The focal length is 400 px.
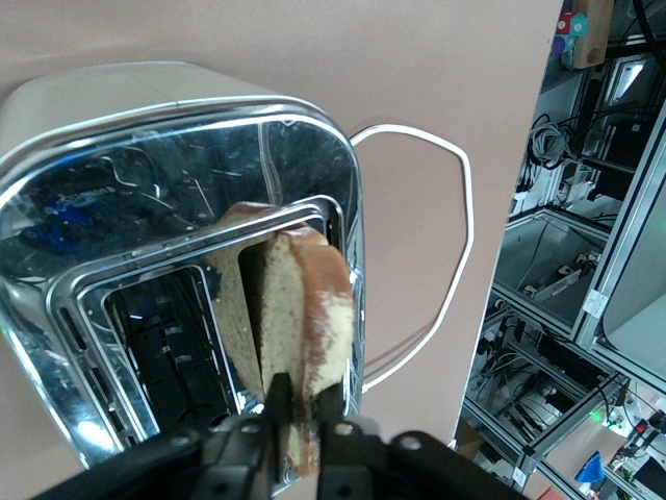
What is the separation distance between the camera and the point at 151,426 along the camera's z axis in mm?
186

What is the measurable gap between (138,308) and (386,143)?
0.314 m

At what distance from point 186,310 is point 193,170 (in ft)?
0.259

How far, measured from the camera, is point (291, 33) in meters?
0.320

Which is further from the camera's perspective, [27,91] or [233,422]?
[27,91]

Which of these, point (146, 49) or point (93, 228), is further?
point (146, 49)

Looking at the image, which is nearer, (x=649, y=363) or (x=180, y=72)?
(x=180, y=72)

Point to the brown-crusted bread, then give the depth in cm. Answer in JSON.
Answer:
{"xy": [300, 301], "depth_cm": 14.1}

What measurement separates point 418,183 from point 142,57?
312mm

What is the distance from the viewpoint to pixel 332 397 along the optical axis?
0.455 ft

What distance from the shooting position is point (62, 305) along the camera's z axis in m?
0.139

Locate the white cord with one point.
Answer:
(469, 228)

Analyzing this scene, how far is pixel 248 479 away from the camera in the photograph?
8.9 cm

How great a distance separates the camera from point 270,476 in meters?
0.115

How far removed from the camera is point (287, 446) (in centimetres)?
15.1

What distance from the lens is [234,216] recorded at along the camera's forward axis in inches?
6.27

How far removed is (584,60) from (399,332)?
150.7cm

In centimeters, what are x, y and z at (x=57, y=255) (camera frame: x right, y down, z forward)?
(-9.1, 0.1, 13.1)

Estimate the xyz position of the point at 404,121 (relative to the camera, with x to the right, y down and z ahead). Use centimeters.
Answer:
(7.2, -13.7, 42.2)
